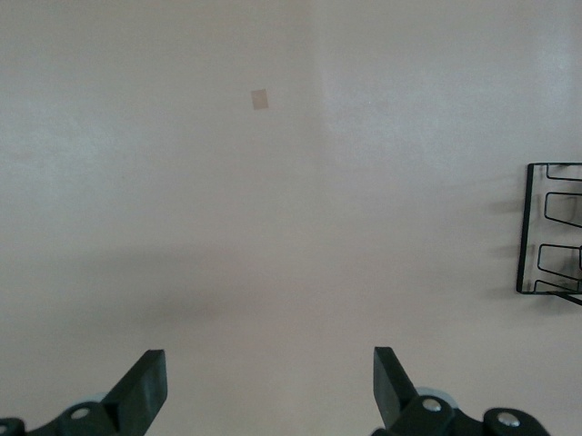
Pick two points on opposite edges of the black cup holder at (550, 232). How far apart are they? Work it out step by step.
Physical size ≈ 22.8 cm
Edges: (548, 163), (548, 294)
Apparent size = 294 - 163 = 131 px
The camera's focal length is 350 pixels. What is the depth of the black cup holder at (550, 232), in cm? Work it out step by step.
Distance = focal length * physical size / apparent size = 350 * 22.8 / 131 = 60.9 cm
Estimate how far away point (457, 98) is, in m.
0.569
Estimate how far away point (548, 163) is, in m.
0.583
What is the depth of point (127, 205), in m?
0.570
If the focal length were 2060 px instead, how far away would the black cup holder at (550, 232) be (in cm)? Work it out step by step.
Distance = focal length * physical size / apparent size = 2060 * 22.8 / 131 = 358.5 cm
